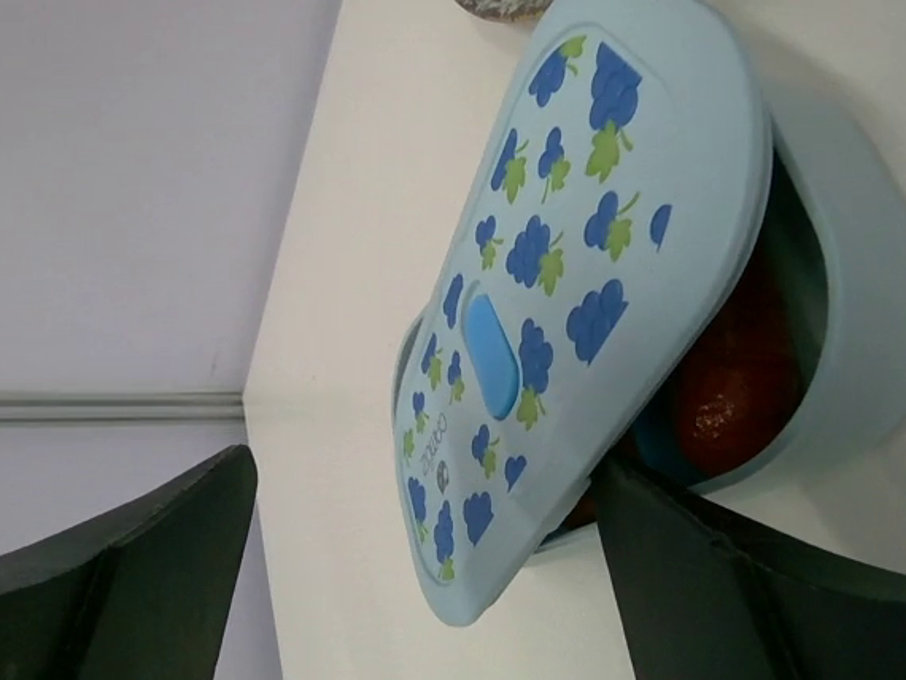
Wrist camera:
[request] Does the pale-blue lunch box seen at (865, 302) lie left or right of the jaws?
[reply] right
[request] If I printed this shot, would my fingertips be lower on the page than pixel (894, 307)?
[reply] yes
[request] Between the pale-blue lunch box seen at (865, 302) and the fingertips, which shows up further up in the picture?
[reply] the pale-blue lunch box seen at (865, 302)
